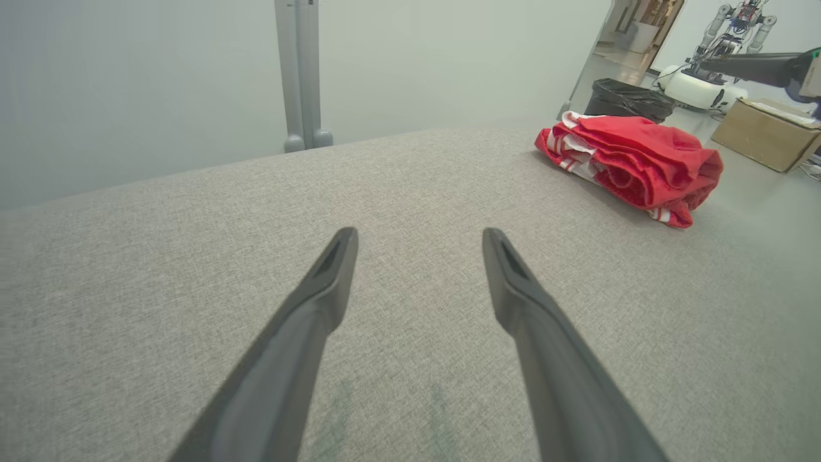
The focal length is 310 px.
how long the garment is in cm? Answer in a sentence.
I'd put the garment at 18.3 centimeters.
